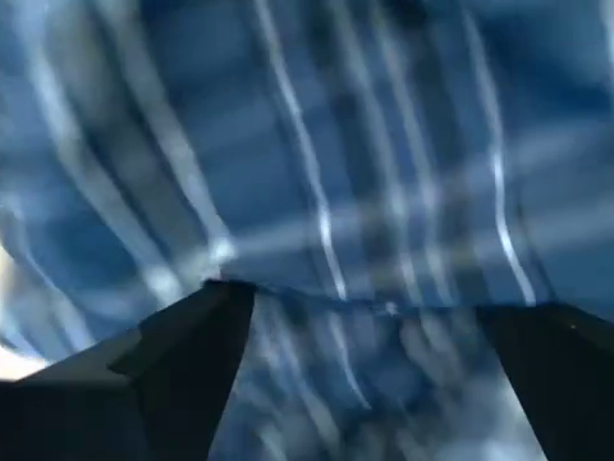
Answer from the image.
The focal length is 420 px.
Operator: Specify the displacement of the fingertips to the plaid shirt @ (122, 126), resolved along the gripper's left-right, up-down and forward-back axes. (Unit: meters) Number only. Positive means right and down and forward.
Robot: (-0.058, -0.045, +0.001)
